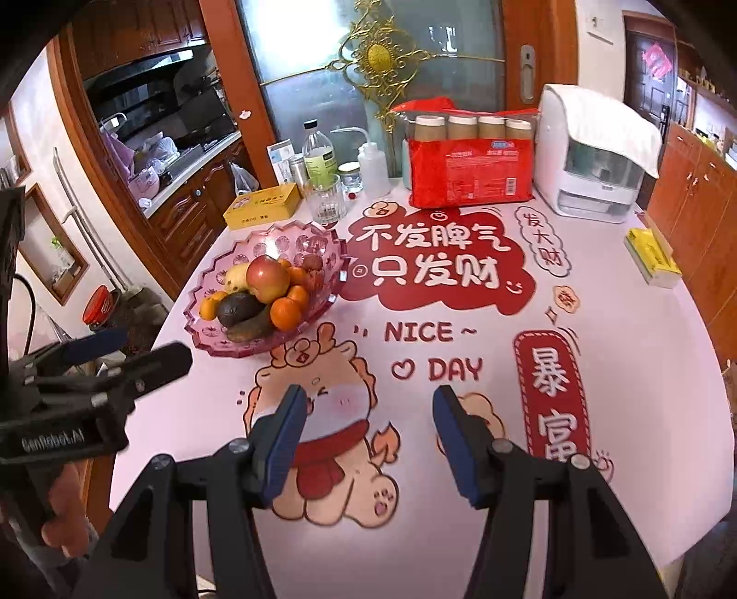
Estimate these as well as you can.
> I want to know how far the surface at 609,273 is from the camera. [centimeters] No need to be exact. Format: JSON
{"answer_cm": 39}
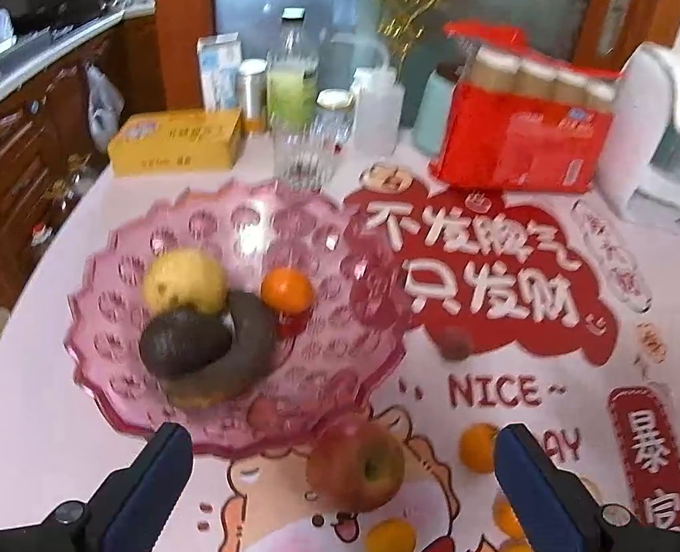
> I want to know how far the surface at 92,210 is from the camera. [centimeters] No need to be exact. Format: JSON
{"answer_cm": 47}
